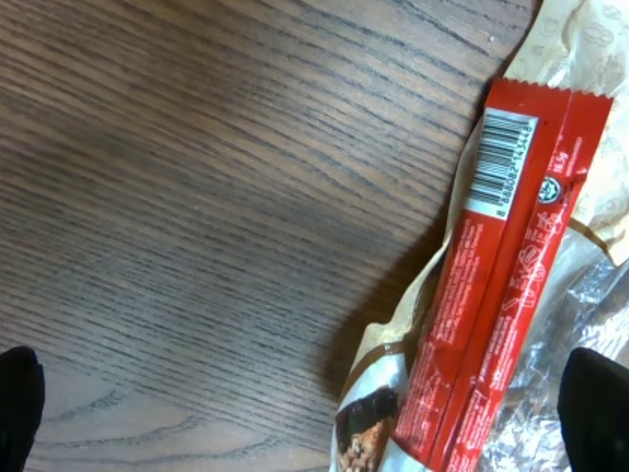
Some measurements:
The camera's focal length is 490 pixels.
Can you estimate how wide the barcode actually is?
a. 6.0 cm b. 12.8 cm c. 2.8 cm d. 1.3 cm
d. 1.3 cm

The barcode length?
a. 4.9 cm b. 7.4 cm c. 3.2 cm
c. 3.2 cm

Please report the distance between the lens and the barcode.
a. 21.8 cm b. 14.9 cm
b. 14.9 cm

